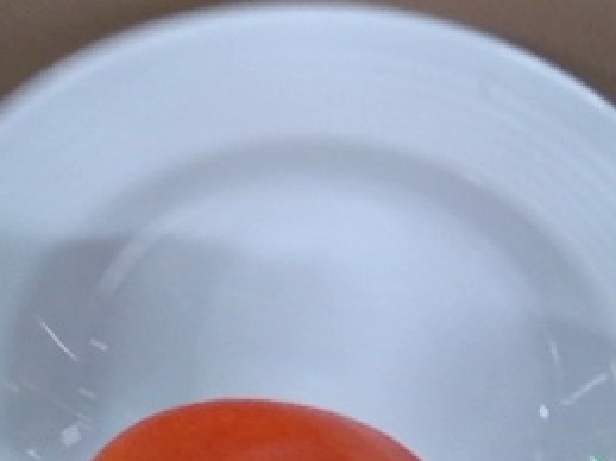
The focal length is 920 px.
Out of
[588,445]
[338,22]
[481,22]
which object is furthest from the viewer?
[588,445]

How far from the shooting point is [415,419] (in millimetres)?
254

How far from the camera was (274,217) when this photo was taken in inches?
9.12

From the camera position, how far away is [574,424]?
0.244 m

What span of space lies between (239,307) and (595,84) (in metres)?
0.106

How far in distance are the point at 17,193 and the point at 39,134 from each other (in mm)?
17

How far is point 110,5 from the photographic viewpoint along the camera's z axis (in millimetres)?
225

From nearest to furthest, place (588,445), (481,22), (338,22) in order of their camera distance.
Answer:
(338,22) < (481,22) < (588,445)

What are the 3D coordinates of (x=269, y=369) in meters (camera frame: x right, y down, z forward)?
(-0.010, 0.038, 0.251)

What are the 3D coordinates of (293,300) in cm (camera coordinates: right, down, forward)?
(-0.4, 1.9, 24.3)

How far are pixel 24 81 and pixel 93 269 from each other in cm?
5.0

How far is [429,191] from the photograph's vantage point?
0.733 feet

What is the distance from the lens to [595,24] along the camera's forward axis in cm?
21.8

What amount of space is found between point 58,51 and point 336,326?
0.100 metres

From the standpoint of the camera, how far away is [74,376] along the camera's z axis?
0.246m

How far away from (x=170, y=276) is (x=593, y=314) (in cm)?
10.7

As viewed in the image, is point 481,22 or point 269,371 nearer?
point 481,22

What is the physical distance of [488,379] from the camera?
247 millimetres

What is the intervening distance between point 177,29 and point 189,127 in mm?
26

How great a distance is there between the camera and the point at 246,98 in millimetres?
208

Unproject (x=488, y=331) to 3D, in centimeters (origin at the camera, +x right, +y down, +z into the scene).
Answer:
(4.8, 2.7, 24.1)

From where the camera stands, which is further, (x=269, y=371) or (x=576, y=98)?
(x=269, y=371)
